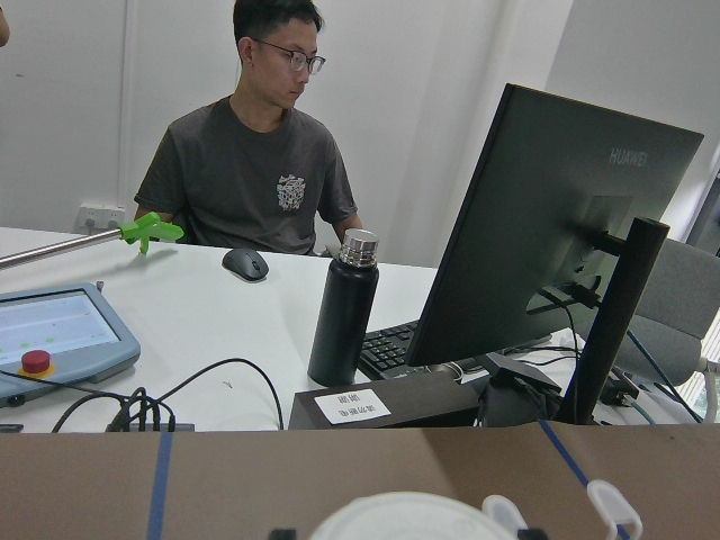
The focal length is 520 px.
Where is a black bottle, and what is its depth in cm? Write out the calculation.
Position in the image: (351, 281)
Edges: (321, 302), (370, 314)
Size in the image = √((370 − 321)² + (314 − 302)²) = 50 px
Real size ≈ 6.8 cm
Distance from the camera = focal length × real size / size in the image = 520 × 6.8 / 50 = 70.7 cm
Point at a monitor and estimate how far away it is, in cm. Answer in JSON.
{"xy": [566, 173], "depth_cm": 56.7}
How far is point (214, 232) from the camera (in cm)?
136.0
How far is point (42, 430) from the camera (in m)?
0.563
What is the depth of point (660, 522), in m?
0.488
